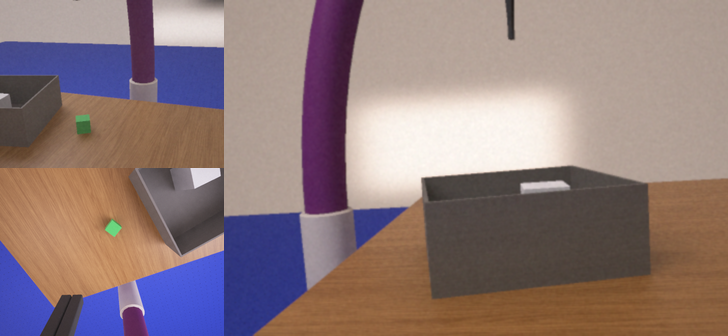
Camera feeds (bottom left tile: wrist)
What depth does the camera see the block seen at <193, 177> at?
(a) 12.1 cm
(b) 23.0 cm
b
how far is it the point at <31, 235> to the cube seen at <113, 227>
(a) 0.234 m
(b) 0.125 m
a
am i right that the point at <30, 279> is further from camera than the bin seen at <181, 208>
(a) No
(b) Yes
b
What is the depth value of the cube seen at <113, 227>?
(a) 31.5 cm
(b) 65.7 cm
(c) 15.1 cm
a
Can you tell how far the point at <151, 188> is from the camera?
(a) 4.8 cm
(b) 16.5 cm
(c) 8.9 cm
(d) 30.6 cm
d
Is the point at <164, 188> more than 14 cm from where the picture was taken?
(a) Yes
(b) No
a
